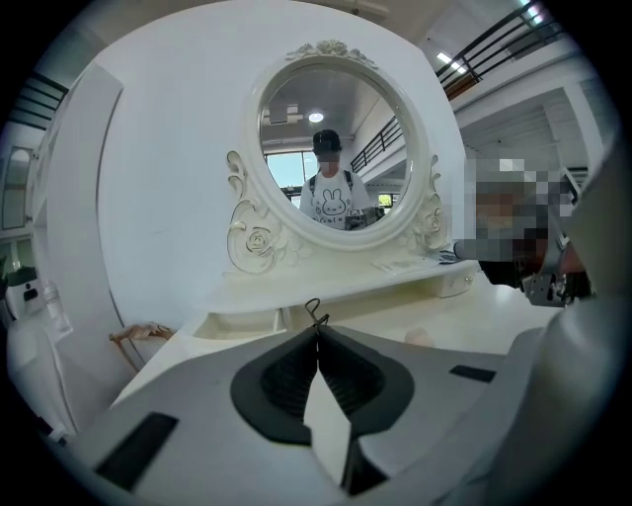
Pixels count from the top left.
**which is nearer, the shallow open drawer located at column 241, row 323 or the surface at column 346, row 219**
The shallow open drawer located at column 241, row 323.

**which is nearer, the surface at column 282, row 287 or the surface at column 300, row 266**
The surface at column 282, row 287.

**which is nearer, the surface at column 308, row 281 or the surface at column 343, row 196**
The surface at column 308, row 281.

**Between the shallow open drawer located at column 241, row 323 and the surface at column 282, row 287, how far is it (centimetres)?**
11.2 cm.

**What distance separates the surface at column 333, row 251 from the camera (centimetres)?**
37.1 cm.

